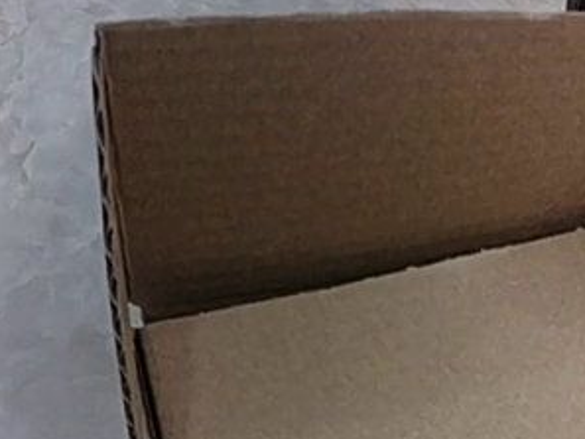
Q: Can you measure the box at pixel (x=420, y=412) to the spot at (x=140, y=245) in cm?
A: 5.5 centimetres
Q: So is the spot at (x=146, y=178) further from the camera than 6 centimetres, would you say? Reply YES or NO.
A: YES
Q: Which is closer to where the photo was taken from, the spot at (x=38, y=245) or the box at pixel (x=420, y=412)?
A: the box at pixel (x=420, y=412)
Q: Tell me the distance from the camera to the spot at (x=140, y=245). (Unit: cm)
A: 11.3 centimetres
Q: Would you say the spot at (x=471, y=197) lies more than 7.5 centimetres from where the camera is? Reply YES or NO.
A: YES
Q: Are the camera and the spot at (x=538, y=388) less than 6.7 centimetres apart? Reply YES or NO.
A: NO
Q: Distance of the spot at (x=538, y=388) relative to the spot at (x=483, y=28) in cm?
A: 6.5 centimetres
